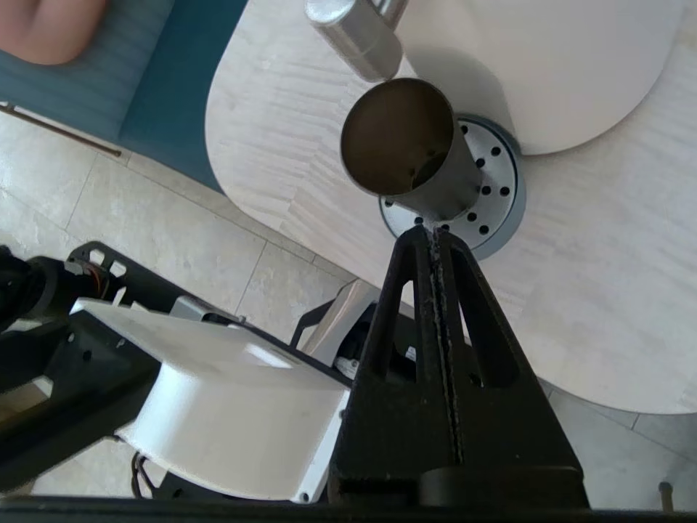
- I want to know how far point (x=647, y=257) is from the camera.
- Around 342 mm
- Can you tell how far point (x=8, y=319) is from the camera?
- Around 589 mm
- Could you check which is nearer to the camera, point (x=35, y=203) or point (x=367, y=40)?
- Point (x=367, y=40)
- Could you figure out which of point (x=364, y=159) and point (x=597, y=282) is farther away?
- Point (x=597, y=282)
